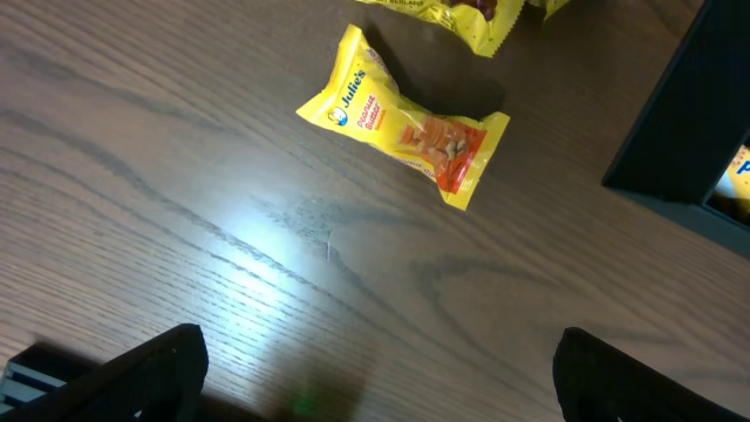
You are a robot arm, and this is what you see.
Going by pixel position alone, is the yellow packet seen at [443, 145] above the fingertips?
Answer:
yes
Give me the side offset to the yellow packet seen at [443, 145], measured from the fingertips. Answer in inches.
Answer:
right 1.6 inches
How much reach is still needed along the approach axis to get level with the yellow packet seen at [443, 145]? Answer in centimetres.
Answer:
~14.8 centimetres
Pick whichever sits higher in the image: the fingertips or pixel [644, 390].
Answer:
the fingertips
